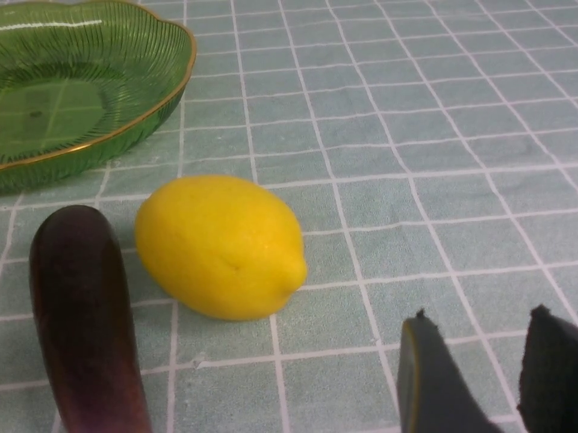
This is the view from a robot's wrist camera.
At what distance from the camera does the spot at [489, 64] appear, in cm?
45.0 centimetres

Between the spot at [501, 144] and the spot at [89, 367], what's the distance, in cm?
29.3 centimetres

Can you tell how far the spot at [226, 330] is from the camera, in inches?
10.5 inches

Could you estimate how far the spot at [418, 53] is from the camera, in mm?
468 millimetres

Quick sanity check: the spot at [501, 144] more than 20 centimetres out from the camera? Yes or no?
yes

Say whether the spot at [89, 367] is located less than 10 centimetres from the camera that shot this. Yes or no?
no

